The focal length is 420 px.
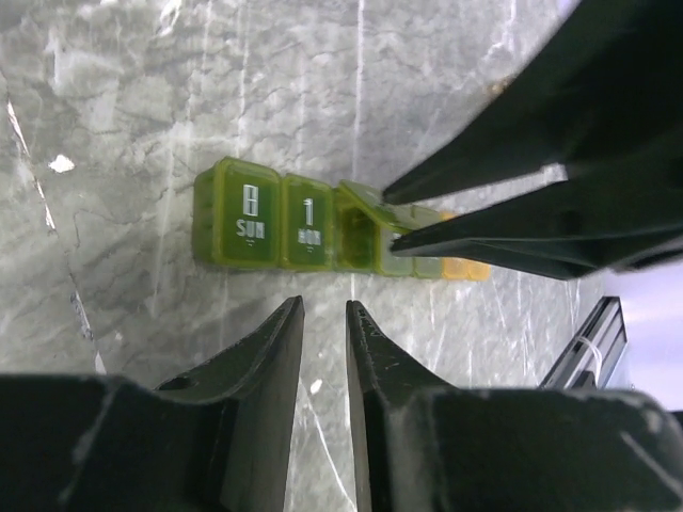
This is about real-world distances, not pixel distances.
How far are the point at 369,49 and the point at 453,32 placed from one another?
0.370 feet

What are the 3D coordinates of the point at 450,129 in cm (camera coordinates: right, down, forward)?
(8.3, -9.7, 31.3)

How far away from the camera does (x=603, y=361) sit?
0.54 m

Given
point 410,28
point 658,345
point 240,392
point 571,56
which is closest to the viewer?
point 240,392

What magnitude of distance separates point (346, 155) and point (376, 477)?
0.673ft

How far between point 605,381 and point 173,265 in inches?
22.83

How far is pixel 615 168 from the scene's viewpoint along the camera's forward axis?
10.5cm

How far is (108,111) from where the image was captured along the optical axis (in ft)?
0.48

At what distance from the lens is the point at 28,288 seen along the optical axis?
0.13 meters

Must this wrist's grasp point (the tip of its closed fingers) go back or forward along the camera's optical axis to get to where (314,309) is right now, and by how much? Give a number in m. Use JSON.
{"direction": "forward", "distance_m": 0.060}

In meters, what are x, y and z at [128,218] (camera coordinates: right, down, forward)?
(-0.077, -0.015, 0.151)

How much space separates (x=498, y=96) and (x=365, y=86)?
0.12 m

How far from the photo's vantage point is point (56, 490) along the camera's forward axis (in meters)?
0.03

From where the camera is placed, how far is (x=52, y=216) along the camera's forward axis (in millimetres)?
134

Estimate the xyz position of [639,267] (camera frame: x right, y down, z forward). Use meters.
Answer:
(0.111, 0.003, 0.153)

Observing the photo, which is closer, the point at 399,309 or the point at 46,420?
the point at 46,420

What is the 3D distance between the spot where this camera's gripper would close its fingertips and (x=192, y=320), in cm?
5.5

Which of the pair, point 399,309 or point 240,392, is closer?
point 240,392

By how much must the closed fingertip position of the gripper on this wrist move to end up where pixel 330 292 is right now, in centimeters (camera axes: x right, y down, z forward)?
(0.1, 0.0, 6.8)

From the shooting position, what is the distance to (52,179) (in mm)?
135

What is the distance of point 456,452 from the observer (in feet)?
0.10

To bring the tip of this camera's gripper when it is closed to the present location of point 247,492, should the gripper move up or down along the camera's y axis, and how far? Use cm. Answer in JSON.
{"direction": "down", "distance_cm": 2.1}

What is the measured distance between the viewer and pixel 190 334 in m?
0.16

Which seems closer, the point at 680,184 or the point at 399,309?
the point at 680,184

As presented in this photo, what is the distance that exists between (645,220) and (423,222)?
10.5cm

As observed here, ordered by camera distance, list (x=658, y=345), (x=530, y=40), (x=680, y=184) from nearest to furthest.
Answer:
1. (x=680, y=184)
2. (x=530, y=40)
3. (x=658, y=345)
